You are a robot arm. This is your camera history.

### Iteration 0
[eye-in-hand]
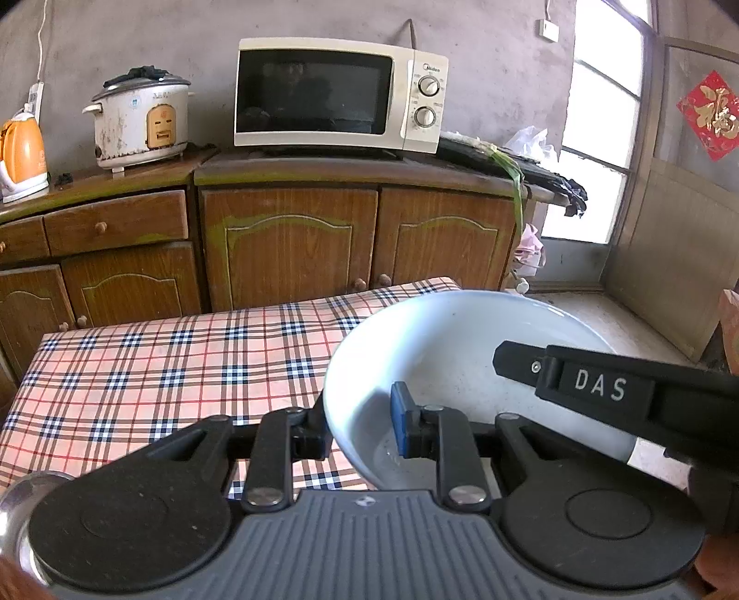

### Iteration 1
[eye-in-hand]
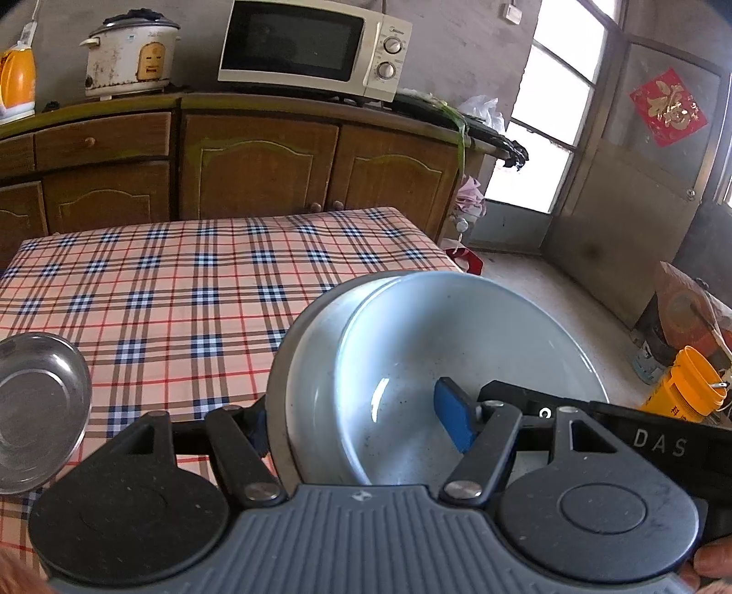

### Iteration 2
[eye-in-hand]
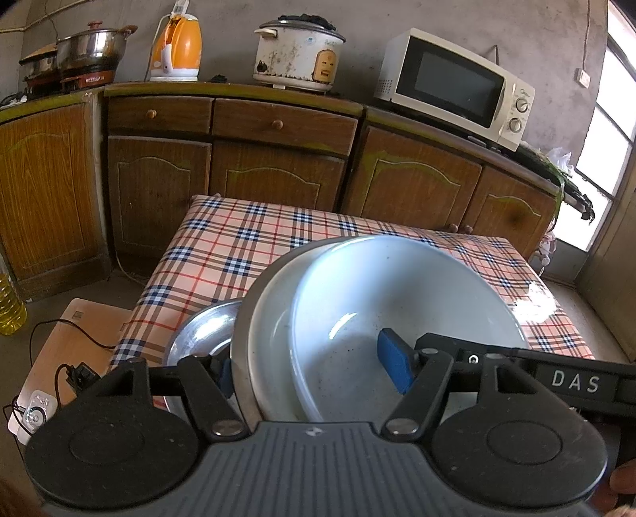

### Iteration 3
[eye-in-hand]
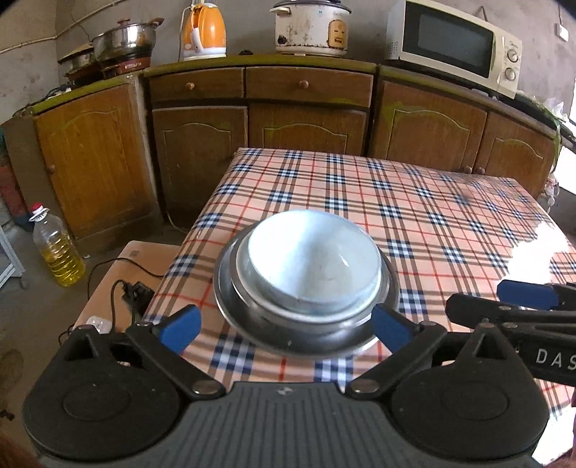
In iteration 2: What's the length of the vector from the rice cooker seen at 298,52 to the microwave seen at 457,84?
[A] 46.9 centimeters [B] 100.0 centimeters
[A]

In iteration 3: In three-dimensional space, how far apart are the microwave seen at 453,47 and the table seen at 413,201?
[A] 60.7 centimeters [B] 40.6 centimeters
[A]

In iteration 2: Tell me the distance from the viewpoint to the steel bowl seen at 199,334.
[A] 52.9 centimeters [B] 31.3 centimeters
[B]

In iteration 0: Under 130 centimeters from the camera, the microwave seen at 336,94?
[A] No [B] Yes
[B]

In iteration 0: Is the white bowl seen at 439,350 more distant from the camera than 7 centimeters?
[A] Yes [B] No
[A]

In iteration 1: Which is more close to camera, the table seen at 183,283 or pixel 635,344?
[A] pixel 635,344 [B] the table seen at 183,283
[B]

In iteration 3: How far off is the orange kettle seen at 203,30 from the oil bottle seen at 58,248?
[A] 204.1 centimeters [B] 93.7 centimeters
[B]

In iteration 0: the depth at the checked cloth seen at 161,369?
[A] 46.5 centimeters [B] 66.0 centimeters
[A]

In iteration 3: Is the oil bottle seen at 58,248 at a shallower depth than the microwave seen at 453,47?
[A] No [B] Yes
[A]

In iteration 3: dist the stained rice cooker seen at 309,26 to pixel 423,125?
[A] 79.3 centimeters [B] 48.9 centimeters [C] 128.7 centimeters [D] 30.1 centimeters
[B]

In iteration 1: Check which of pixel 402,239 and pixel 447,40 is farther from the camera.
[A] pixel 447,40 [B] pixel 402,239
[A]

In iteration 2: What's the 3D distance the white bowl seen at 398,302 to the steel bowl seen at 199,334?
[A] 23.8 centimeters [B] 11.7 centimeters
[A]

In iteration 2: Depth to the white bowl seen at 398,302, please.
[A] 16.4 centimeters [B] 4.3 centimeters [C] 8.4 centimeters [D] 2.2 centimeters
[A]

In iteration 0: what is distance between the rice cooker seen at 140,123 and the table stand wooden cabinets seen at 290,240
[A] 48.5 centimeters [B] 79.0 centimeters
[A]

